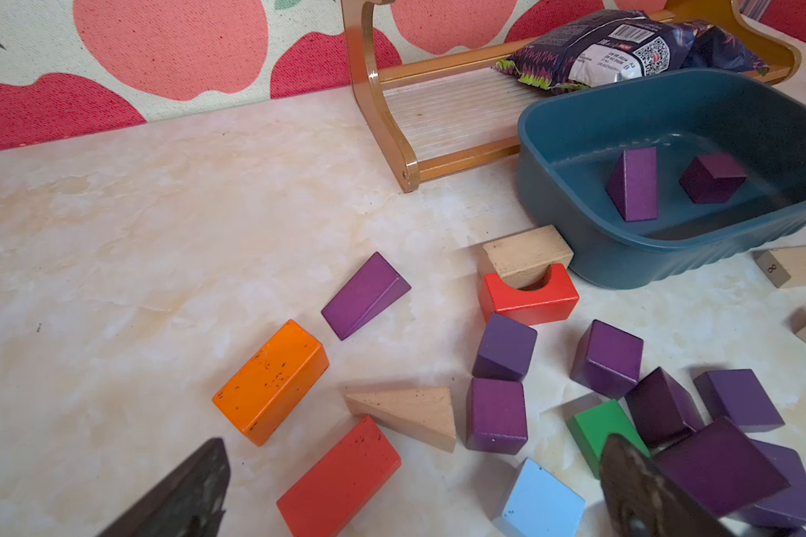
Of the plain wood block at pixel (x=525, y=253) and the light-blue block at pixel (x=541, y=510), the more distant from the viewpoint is the plain wood block.
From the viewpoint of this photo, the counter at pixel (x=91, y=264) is 298 mm away.
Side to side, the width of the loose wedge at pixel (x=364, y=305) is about 32 mm.
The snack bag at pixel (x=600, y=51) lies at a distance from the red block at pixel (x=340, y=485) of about 408 mm.
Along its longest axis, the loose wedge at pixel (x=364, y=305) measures 59 mm.
